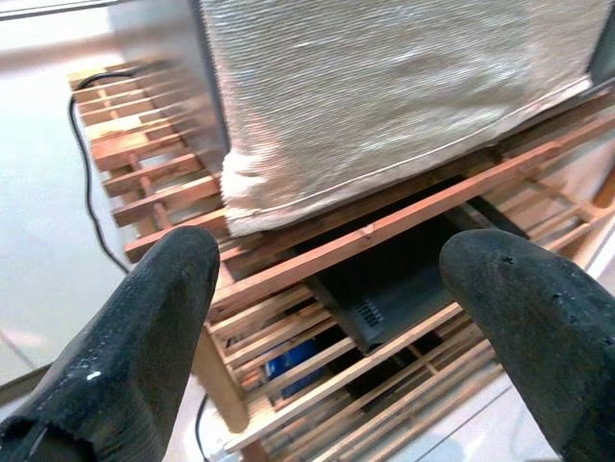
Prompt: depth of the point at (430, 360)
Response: 61.3 cm

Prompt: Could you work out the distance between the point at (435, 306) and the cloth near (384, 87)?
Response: 27.7 cm

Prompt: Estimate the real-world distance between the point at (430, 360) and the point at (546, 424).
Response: 59.1 cm

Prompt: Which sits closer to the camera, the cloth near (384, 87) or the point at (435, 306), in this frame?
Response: The cloth near (384, 87)

